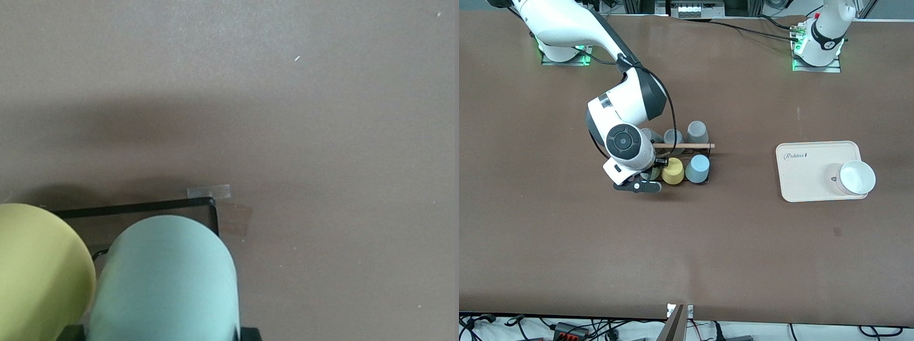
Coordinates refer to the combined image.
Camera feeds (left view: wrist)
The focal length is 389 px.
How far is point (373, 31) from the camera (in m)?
0.241
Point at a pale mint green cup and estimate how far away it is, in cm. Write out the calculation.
Pixel: (158, 313)
Endpoints: (87, 329), (239, 329)
Size in the image = 239 - 87 = 152 px
True size ≈ 5.8 cm
Depth = focal length · true size / size in the image = 389 · 5.8 / 152 = 14.8 cm
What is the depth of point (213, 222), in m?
0.280
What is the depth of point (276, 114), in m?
0.258
